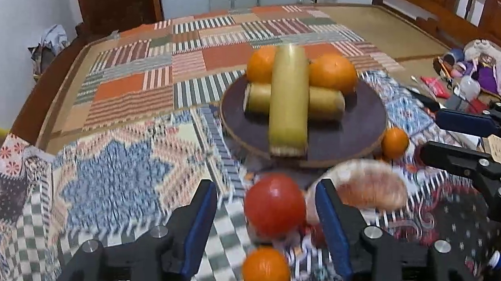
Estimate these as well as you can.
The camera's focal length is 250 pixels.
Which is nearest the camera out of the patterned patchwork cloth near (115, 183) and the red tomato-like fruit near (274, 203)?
red tomato-like fruit
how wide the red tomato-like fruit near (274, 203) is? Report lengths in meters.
0.044
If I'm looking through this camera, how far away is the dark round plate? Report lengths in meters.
0.255
